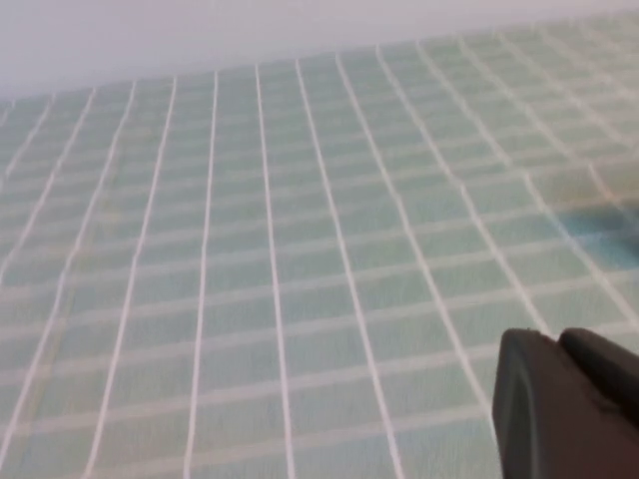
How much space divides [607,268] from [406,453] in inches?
6.68

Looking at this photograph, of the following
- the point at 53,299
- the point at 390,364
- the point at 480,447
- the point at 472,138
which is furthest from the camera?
the point at 472,138

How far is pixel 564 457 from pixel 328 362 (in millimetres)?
254

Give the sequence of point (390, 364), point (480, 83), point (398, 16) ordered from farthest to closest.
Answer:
point (398, 16) → point (480, 83) → point (390, 364)

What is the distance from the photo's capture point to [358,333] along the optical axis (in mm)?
331

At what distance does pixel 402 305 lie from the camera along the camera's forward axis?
1.129 feet

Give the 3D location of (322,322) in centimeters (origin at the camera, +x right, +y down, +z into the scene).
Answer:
(0.4, 4.3, 34.1)

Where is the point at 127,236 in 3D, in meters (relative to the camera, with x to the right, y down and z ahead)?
(-0.137, -0.008, 0.440)

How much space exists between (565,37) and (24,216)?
21.97 inches

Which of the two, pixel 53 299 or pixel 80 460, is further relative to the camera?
pixel 53 299

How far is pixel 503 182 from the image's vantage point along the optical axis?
0.435 m

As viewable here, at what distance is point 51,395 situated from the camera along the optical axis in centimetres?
32.3

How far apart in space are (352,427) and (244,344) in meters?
0.083

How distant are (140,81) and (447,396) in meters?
0.551

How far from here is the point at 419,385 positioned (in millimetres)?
297

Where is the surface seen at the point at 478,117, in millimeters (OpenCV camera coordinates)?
(140, -113, 522)

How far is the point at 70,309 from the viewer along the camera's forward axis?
378 mm

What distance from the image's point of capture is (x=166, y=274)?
15.60 inches

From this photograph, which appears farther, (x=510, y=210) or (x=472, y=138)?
(x=472, y=138)

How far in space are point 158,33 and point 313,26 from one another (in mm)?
171

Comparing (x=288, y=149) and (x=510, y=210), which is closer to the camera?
(x=510, y=210)

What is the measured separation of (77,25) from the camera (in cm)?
65.4

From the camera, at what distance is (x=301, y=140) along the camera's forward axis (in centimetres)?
53.1
